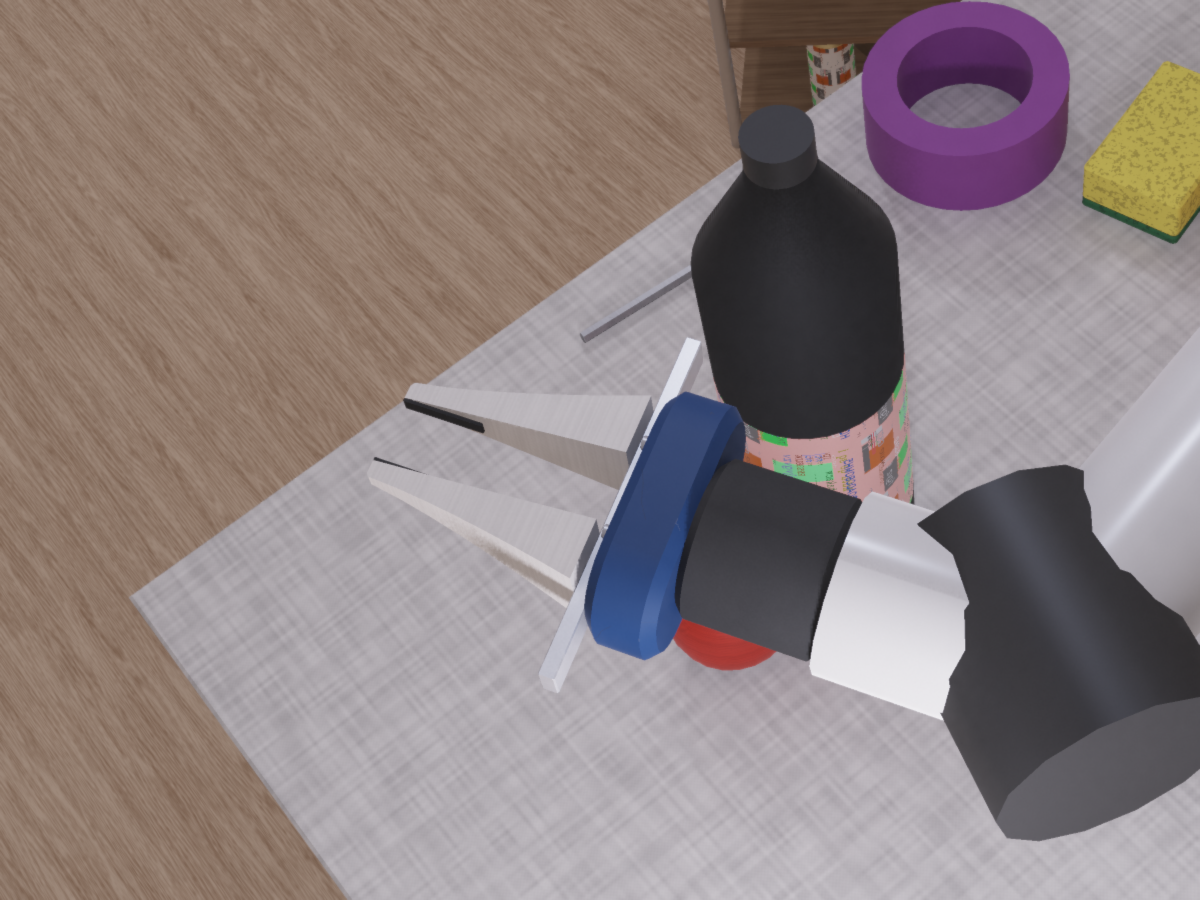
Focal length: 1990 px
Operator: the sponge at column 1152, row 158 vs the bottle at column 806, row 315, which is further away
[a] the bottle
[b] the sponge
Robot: b
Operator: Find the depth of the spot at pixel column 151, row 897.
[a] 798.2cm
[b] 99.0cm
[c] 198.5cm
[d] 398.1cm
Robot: c
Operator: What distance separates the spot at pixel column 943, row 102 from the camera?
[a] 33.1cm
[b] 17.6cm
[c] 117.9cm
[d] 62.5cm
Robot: c
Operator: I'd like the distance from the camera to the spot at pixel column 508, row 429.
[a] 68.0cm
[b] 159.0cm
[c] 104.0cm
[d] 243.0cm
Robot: a
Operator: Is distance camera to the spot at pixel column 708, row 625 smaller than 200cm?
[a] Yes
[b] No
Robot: a
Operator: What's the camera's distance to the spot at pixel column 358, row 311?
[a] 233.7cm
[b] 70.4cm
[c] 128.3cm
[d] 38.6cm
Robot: a
